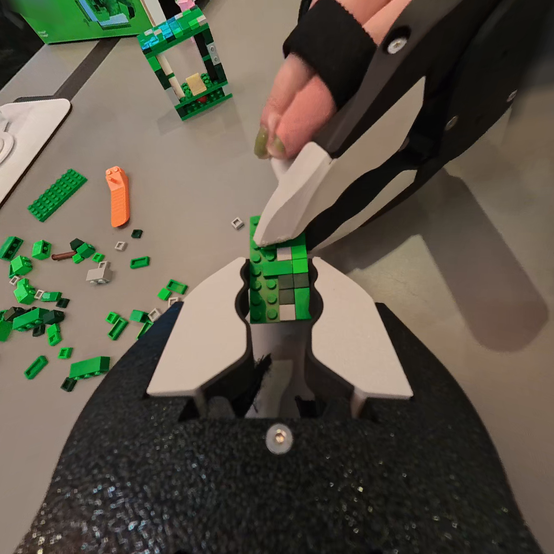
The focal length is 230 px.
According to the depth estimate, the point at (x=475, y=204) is 0.164 metres from the camera.
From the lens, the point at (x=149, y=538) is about 0.038 metres away.
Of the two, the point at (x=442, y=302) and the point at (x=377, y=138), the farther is the point at (x=442, y=302).
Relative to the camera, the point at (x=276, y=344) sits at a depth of 0.154 metres.
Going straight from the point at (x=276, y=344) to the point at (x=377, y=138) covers 0.125 metres.
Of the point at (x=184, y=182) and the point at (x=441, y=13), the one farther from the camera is the point at (x=184, y=182).
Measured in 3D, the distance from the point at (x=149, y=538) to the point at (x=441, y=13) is 0.142 metres.
